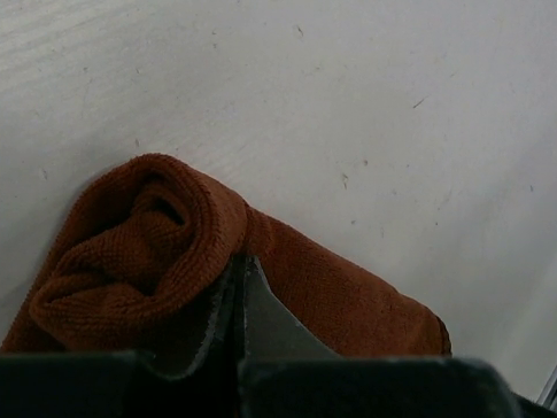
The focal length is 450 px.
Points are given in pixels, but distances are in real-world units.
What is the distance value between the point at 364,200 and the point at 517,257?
16.4cm

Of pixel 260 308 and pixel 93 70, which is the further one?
pixel 93 70

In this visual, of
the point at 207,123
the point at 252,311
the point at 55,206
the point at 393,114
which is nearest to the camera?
the point at 252,311

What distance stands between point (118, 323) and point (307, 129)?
107 mm

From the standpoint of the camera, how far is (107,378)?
0.033m

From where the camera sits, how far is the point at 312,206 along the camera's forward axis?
0.186 metres

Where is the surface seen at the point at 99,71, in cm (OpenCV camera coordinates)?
(-5.3, -4.0, 12.8)

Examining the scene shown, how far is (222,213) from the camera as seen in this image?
12.2 cm

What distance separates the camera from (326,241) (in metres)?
0.194

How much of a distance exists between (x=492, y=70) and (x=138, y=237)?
0.234 metres

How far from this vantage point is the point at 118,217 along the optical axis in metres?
0.130

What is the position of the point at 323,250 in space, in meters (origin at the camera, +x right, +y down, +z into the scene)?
(0.016, 0.015, 0.167)

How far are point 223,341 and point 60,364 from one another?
0.049 metres

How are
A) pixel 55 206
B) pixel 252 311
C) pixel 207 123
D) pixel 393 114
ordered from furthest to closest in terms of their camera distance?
1. pixel 393 114
2. pixel 207 123
3. pixel 55 206
4. pixel 252 311

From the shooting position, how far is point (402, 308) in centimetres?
18.5

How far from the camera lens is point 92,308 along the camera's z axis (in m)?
0.108

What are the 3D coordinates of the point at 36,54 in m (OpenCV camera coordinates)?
(-0.066, -0.042, 0.117)

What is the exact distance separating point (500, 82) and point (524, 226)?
0.339 feet

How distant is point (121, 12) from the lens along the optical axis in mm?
130

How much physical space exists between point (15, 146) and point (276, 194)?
91mm

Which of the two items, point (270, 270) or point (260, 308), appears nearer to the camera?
point (260, 308)

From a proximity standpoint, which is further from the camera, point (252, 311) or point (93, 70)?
point (93, 70)

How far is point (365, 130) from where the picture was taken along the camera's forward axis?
0.201 m
